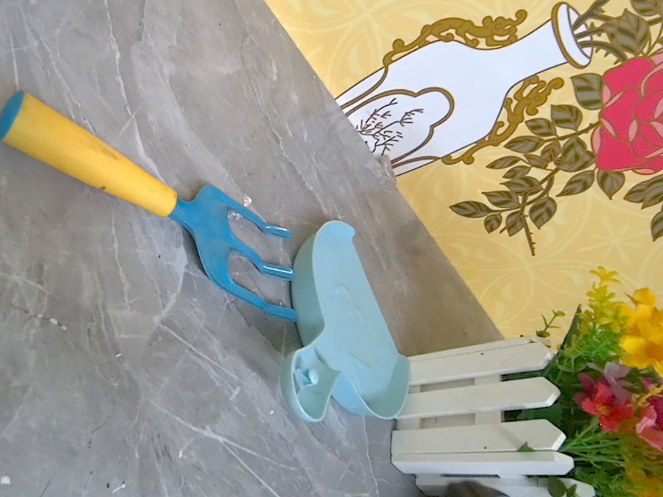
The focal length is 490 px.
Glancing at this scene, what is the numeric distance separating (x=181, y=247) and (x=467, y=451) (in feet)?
0.815

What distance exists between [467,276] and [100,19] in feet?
1.885

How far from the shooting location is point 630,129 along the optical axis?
1.882 feet

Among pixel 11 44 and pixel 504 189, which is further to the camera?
pixel 504 189

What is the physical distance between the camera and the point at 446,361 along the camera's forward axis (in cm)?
44.2

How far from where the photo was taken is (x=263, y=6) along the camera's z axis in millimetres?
478

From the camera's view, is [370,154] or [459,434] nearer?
[459,434]

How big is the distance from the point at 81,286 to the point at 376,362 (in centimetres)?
27.4

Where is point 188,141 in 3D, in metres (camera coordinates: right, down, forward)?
(-0.100, -0.070, 0.325)

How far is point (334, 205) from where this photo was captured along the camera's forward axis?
47.1 centimetres

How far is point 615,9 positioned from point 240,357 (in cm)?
44.1

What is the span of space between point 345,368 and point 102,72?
26.9 centimetres

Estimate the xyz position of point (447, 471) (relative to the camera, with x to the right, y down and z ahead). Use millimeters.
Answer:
(79, 154, 400)

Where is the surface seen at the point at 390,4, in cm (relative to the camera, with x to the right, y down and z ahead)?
(5.3, -22.8, 50.9)

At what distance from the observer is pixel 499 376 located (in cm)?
41.6

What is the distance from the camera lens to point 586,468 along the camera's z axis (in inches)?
15.72

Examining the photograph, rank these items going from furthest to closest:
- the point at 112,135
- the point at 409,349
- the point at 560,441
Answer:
the point at 409,349
the point at 560,441
the point at 112,135

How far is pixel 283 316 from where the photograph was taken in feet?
1.124

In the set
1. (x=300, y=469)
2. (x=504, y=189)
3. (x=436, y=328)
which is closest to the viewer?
(x=300, y=469)

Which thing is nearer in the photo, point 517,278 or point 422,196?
point 422,196

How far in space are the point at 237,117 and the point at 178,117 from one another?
0.069 m

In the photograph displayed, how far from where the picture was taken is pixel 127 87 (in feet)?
0.949

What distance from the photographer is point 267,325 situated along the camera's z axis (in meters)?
0.339
